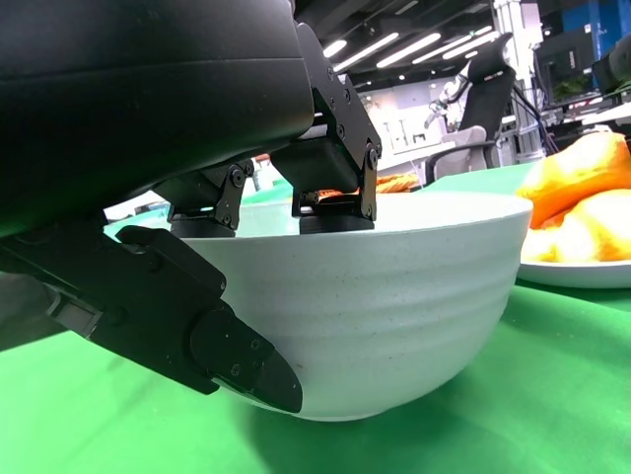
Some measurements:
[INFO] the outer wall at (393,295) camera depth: 4.0 in
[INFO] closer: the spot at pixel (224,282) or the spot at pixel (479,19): the spot at pixel (224,282)
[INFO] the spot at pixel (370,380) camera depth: 4.4 in
